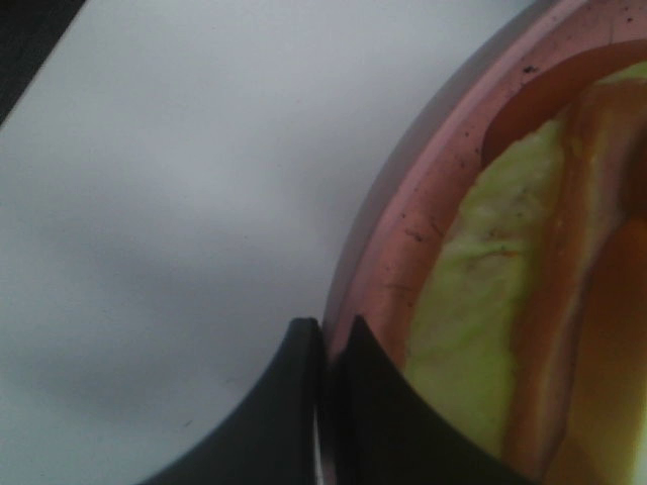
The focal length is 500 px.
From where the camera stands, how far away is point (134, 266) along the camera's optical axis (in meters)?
0.223

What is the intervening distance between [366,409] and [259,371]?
0.618ft

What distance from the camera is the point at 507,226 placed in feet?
0.405

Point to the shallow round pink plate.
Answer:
(389, 254)

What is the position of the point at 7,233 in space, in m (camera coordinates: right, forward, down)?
(-0.127, 0.204, 0.004)

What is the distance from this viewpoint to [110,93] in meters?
0.201

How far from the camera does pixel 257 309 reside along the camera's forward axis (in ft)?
0.807

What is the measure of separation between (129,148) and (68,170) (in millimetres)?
25

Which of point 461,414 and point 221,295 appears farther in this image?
point 221,295

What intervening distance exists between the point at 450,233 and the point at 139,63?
5.72 inches

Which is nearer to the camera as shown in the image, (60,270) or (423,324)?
(423,324)

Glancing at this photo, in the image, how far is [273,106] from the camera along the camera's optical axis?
22.0 centimetres

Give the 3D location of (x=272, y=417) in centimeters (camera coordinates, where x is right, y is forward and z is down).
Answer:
(-0.8, 7.6, 2.9)

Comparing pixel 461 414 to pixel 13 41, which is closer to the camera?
pixel 461 414

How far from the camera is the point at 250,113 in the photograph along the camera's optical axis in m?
0.218

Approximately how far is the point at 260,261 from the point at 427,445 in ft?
0.579

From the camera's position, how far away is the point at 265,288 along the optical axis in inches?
9.60

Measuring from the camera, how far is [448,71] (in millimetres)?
239
